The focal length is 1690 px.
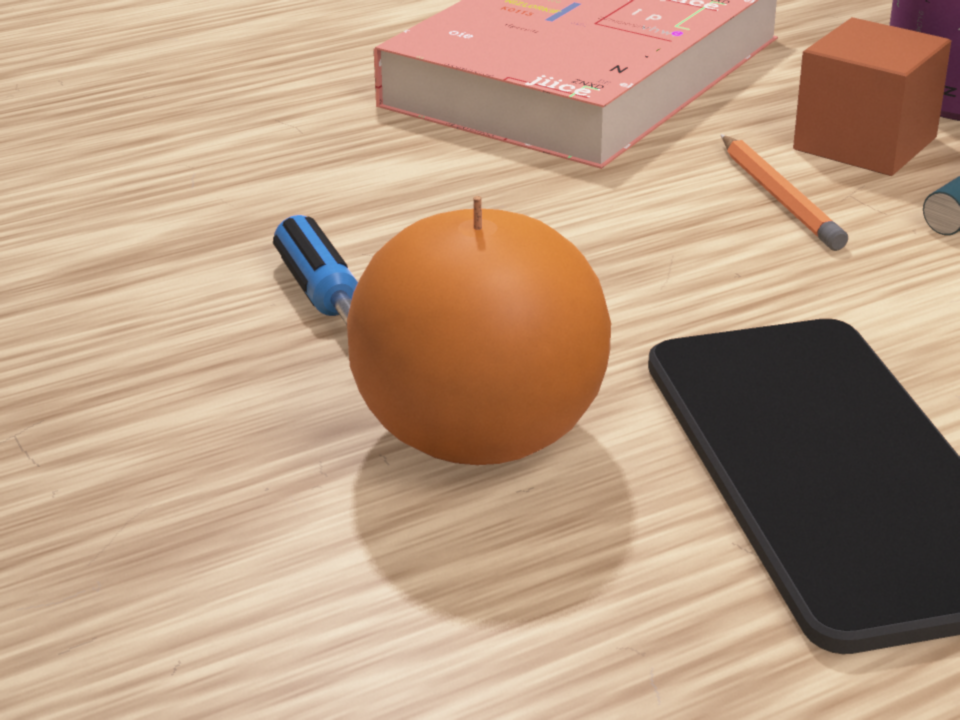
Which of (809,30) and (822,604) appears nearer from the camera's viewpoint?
(822,604)

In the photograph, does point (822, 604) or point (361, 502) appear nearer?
point (822, 604)

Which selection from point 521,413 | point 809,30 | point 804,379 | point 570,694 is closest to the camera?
point 570,694

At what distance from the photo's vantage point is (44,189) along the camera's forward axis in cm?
70.0

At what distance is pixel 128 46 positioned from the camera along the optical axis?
0.831 m

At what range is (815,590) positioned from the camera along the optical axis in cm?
47.0

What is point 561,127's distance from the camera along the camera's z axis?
2.349 ft

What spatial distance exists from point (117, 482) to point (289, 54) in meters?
0.347

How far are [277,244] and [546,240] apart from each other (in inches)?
6.18

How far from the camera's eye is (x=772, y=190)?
68.3cm

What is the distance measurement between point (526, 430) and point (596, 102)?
236mm

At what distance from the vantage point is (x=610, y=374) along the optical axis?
57.8 cm

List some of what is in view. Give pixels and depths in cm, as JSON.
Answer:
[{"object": "pencil", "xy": [787, 194], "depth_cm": 67.5}, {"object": "screwdriver", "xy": [315, 265], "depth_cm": 60.7}]

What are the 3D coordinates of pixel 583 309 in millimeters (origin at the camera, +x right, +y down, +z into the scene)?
(31, -15, 503)

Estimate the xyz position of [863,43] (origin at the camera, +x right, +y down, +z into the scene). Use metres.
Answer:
(0.160, -0.132, 0.706)

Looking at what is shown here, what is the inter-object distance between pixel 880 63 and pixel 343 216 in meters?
0.227

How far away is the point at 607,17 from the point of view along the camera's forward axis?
77.9 cm

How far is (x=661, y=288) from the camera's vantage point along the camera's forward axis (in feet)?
2.058
